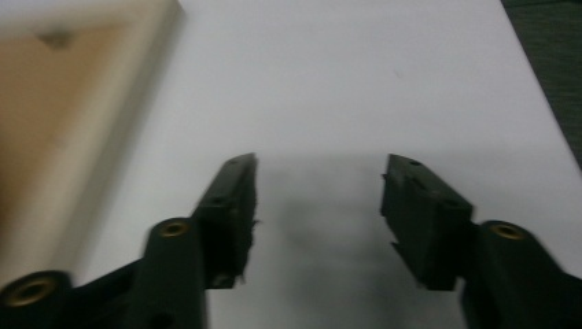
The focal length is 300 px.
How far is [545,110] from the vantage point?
13.2cm

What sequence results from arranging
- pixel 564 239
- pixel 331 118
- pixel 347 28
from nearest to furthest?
pixel 564 239, pixel 331 118, pixel 347 28

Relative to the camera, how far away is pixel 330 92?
16.4 cm

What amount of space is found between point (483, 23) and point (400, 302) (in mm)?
158

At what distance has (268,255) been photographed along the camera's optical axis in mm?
124

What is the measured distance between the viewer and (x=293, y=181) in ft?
0.459

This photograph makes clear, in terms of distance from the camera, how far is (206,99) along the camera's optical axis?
0.603ft

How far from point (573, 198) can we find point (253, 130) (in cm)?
13.9

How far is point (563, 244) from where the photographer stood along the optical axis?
0.103m

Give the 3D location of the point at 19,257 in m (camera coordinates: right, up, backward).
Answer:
(-0.133, -0.046, -0.145)

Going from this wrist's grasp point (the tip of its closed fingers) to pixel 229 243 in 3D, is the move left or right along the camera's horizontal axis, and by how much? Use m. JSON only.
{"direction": "left", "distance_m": 0.024}

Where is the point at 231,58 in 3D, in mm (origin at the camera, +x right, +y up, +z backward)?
(-40, 71, -200)

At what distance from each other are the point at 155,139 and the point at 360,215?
0.410 feet

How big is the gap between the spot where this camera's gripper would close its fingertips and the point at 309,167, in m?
0.030

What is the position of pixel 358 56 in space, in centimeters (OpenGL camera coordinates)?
(4.0, 6.3, -17.4)

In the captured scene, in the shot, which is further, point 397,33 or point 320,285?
point 397,33

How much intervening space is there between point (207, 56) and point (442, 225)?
0.188 metres

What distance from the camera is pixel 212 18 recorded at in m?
0.232

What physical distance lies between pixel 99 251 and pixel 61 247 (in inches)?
0.88

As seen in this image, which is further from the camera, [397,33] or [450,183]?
[397,33]

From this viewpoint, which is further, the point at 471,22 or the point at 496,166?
the point at 471,22

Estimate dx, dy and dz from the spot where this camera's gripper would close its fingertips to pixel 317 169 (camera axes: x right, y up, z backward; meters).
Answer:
(0.004, 0.004, -0.028)

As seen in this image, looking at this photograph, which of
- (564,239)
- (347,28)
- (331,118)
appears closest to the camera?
(564,239)

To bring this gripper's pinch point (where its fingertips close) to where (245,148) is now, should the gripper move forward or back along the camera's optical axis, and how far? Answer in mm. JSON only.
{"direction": "forward", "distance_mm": 44}

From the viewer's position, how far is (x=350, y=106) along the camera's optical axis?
156 millimetres

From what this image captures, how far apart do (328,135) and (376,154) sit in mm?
26

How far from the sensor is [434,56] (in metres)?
0.161
